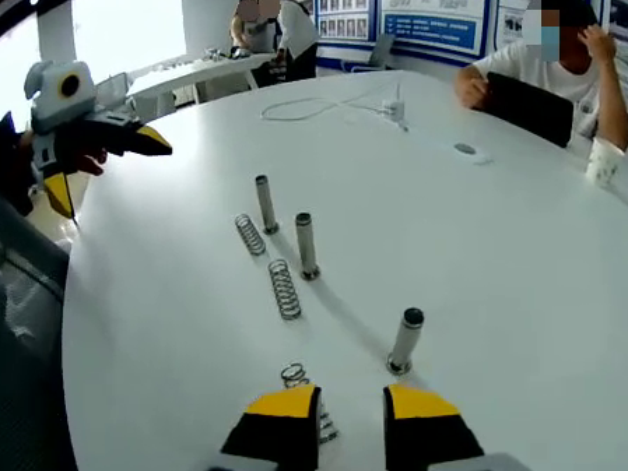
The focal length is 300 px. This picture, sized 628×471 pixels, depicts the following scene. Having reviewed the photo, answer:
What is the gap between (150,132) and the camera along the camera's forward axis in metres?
0.253

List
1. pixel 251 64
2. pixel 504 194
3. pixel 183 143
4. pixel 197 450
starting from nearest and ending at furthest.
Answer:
1. pixel 197 450
2. pixel 504 194
3. pixel 183 143
4. pixel 251 64

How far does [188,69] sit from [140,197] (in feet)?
8.015

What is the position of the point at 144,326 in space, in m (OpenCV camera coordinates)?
(-0.144, 0.073, 0.210)

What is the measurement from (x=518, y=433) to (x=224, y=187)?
39.1cm

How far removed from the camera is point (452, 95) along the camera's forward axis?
74.4cm

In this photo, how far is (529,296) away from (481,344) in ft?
0.241

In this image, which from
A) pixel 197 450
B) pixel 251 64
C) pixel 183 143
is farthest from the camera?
pixel 251 64

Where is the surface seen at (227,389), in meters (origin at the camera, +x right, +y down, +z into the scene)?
(-0.060, 0.099, 0.169)

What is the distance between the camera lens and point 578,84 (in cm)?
55.3

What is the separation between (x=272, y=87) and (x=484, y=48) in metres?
1.835

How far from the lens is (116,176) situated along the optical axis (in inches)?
17.88

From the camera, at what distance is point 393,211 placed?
0.300 metres

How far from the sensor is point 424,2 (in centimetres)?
180.4

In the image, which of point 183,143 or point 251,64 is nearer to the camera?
point 183,143

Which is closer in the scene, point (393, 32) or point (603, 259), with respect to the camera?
point (603, 259)

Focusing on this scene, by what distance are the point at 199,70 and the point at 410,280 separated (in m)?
2.267

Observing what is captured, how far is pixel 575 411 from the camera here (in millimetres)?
114

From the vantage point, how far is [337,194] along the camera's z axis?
0.332 m

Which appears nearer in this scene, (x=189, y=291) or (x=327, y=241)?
(x=189, y=291)

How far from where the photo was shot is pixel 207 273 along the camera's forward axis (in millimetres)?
252

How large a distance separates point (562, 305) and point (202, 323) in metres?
0.305

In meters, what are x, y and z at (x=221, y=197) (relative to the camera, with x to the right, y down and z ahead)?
(-0.114, -0.047, 0.349)
